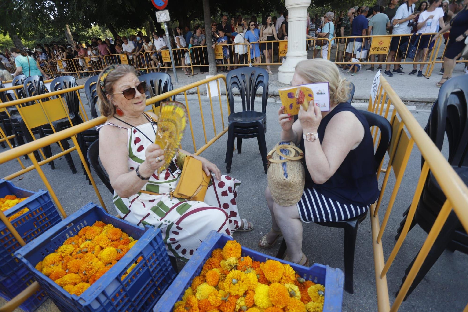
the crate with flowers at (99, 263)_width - 36 centimetres
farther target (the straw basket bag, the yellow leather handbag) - The yellow leather handbag
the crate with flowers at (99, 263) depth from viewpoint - 95 centimetres
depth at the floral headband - 117 centimetres
